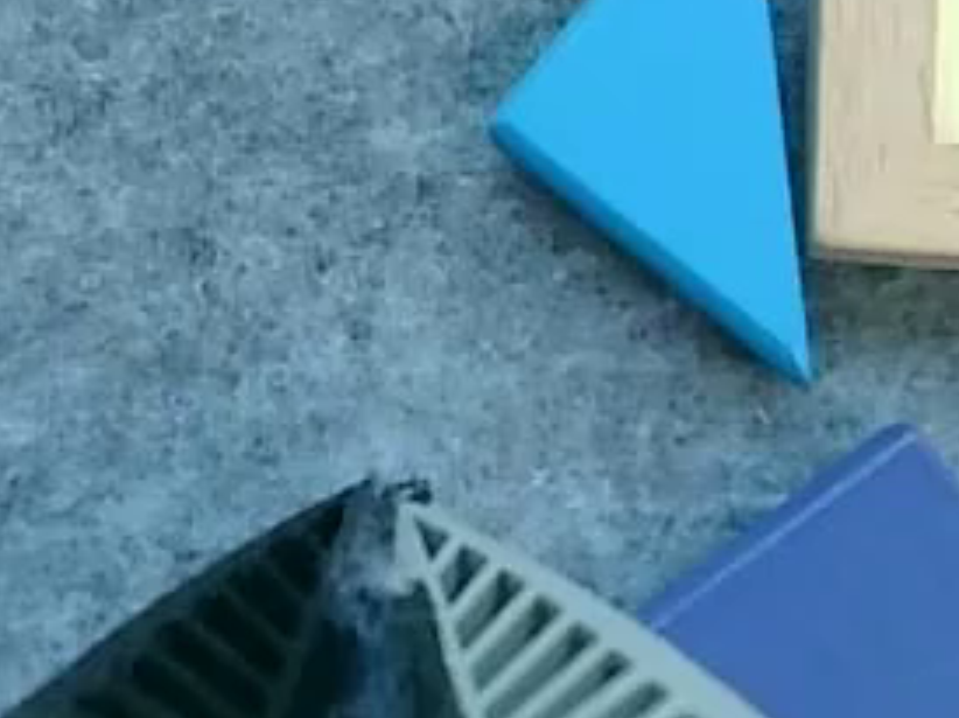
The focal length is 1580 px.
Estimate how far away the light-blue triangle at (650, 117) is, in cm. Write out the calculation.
Actual size ≈ 2.3 cm
Edges: (494, 134), (780, 104)
Apparent size = √((780 - 494)² + (134 - 104)²) = 288 px
Depth = focal length × actual size / apparent size = 1580 × 2.3 / 288 = 12.6 cm
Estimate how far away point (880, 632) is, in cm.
12.0
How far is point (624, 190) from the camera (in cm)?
12.7
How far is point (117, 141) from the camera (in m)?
0.140
